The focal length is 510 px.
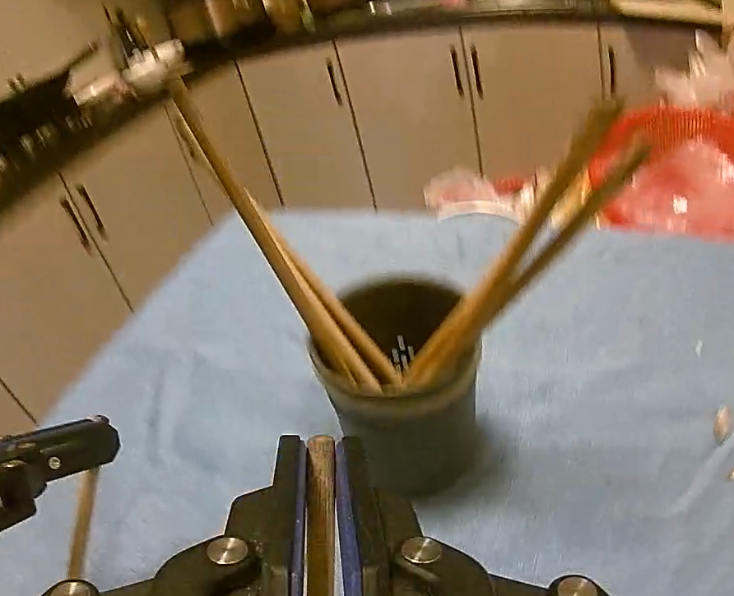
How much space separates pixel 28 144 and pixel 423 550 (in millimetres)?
1317

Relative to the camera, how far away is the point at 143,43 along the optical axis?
1.510 metres

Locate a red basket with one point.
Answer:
(692, 170)

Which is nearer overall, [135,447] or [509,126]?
[135,447]

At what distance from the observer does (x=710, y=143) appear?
0.604 m

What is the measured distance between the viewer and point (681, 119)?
67.4 centimetres

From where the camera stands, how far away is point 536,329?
35.8cm

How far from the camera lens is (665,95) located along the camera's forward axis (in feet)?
3.140

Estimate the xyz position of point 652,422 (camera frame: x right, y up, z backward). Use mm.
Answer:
(182, -75, -276)

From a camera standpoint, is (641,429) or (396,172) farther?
(396,172)

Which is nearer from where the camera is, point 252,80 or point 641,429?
point 641,429

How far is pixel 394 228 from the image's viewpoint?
1.627 ft

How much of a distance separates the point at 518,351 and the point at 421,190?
1.300m

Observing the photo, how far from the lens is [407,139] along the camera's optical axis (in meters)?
1.482

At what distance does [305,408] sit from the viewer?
0.339 meters

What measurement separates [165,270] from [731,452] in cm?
132.8

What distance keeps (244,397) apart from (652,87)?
1.280 meters

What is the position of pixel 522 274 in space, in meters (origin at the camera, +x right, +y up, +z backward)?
(0.059, 0.009, -0.185)
